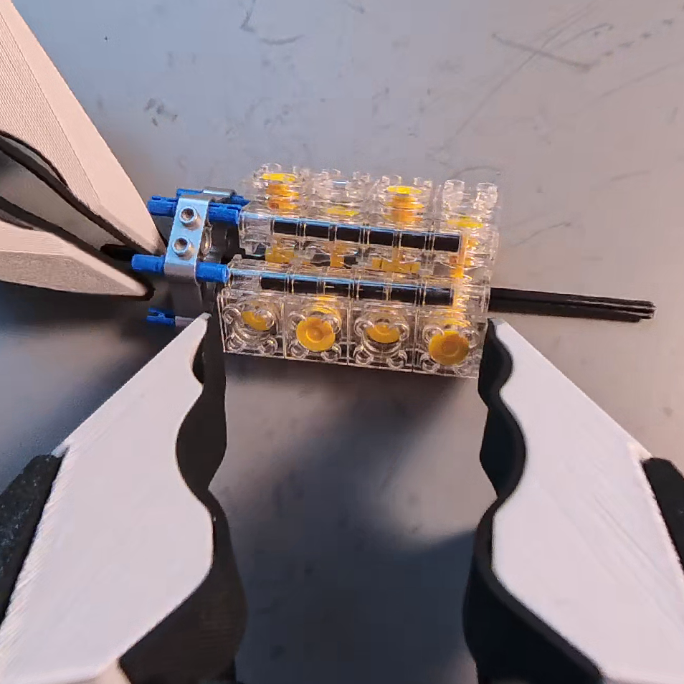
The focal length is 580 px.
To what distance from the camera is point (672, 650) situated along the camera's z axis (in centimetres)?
6.1

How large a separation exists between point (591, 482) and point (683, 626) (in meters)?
0.024

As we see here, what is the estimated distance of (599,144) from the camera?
0.547 ft

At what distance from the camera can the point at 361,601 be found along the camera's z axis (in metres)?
0.143

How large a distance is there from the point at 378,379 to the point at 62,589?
0.101 metres

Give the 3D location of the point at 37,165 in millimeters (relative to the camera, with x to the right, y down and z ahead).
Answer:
(-69, -39, 137)

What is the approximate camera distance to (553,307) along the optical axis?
15.6 centimetres

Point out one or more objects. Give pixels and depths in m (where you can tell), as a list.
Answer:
- clear brick block [355, 283]
- black rod [571, 307]: 0.155 m

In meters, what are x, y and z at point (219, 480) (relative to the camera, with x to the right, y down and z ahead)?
(-0.033, 0.039, 0.157)

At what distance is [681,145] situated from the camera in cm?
16.4

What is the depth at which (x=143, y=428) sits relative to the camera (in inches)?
3.84

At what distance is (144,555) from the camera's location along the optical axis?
0.074 meters

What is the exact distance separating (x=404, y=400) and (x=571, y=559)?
8.5 centimetres

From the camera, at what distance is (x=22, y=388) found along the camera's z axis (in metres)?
0.171

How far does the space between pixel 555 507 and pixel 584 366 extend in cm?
8.1
